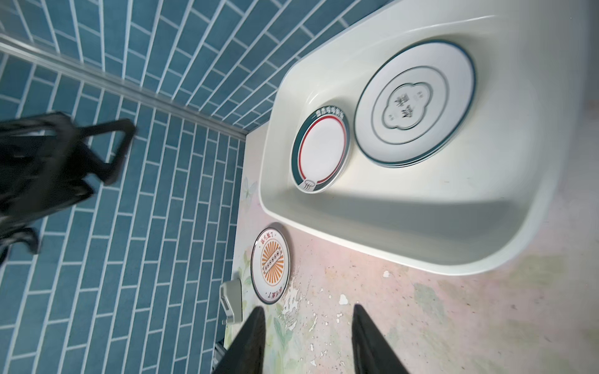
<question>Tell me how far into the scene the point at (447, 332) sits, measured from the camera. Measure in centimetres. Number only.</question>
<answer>27.0</answer>
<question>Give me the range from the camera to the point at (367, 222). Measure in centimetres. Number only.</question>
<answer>37.5</answer>
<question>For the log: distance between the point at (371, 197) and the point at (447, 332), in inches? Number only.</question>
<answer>8.0</answer>
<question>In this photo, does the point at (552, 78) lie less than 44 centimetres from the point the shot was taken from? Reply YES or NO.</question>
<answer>YES</answer>
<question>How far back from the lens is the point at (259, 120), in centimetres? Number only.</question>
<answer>77.5</answer>
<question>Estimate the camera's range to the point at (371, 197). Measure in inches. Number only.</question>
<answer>14.9</answer>
